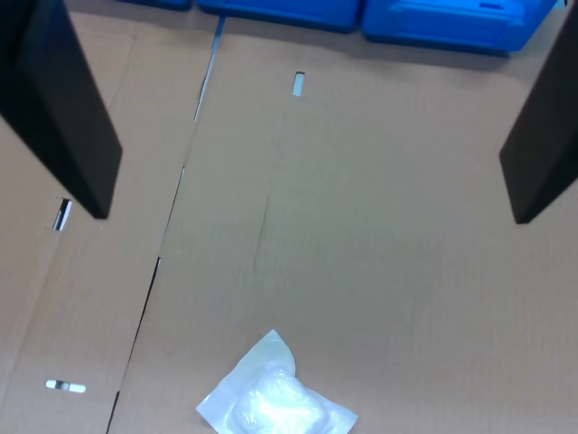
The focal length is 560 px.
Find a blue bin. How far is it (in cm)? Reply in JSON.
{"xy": [492, 24], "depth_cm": 48.9}
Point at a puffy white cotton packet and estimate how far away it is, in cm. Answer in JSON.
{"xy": [262, 398], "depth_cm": 35.1}
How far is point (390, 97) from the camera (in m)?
0.506
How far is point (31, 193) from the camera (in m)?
0.443
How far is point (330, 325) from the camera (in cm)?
40.7
